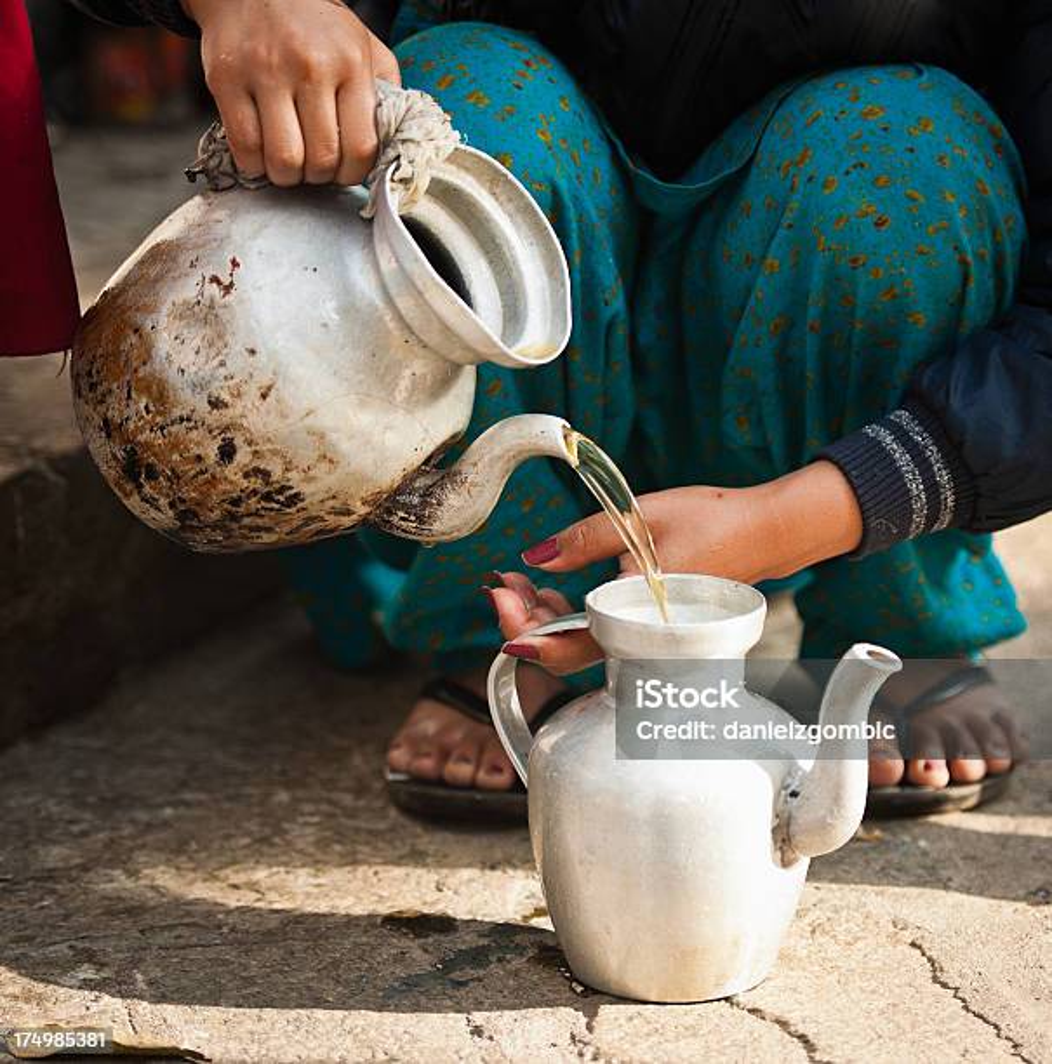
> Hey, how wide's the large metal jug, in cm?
16.4
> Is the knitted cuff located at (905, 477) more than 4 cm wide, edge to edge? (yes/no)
yes
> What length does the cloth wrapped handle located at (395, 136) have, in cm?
12.6
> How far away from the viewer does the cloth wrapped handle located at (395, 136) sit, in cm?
110.4
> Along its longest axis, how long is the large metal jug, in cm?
23.7
